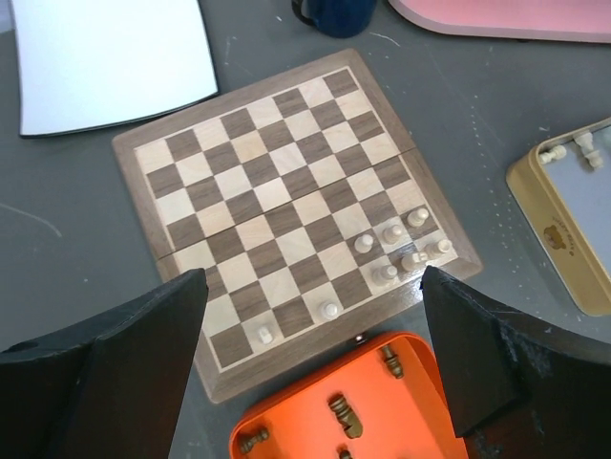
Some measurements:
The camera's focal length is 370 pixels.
Relative to the point where the closed fingertips meet, find the position of the blue mug along the camera axes x right, y down, z forward. Give the answer in mm. (32, -265, 282)
